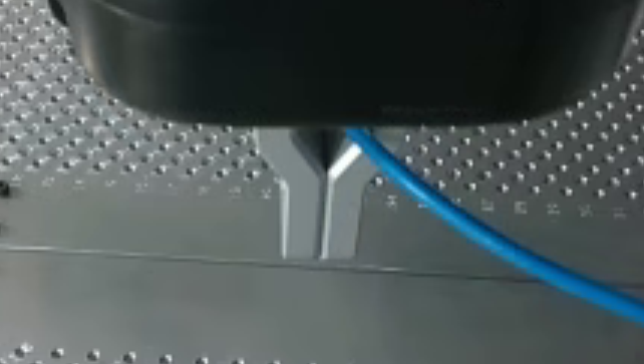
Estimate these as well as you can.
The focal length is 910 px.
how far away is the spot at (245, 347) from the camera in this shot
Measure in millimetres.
503 millimetres.

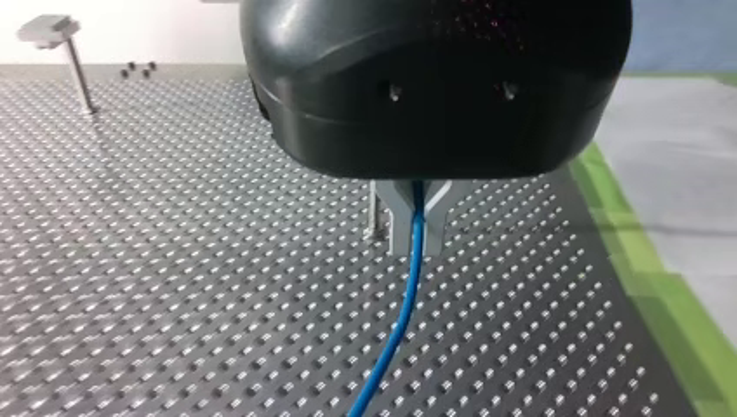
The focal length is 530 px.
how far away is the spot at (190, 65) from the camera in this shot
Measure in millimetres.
766 millimetres.

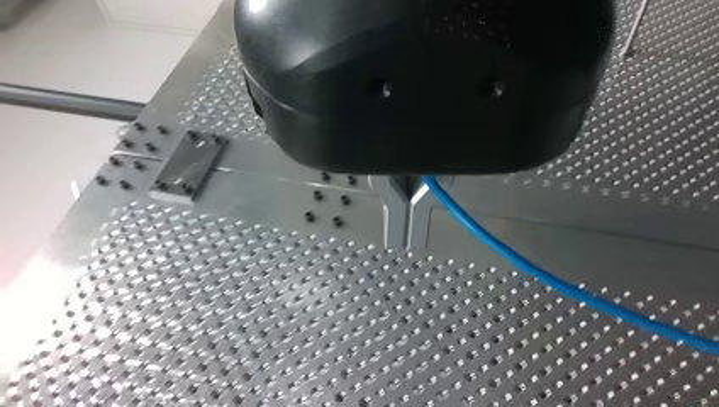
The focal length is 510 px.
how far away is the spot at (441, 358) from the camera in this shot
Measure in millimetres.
437 millimetres.

